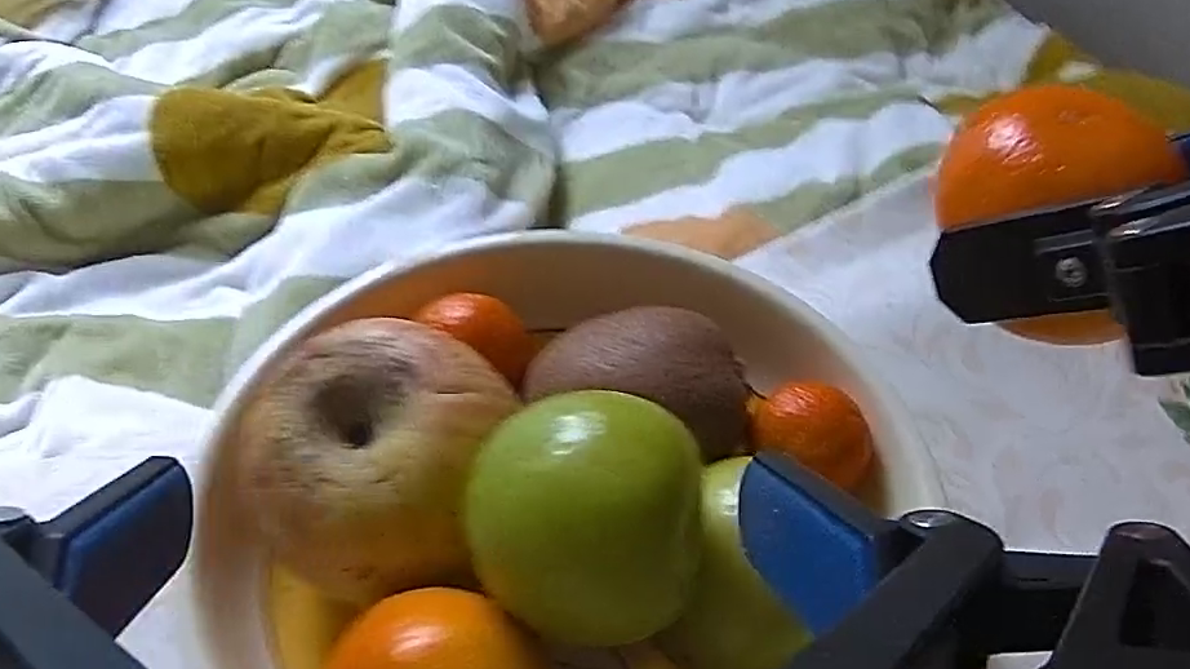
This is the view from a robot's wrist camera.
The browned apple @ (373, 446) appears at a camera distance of 211 millimeters.
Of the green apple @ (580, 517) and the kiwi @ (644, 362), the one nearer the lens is the green apple.
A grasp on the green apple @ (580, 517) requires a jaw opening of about 48 millimeters.
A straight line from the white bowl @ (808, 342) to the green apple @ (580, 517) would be 121 millimeters long.
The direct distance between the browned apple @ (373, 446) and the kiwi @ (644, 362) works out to 78 millimeters.
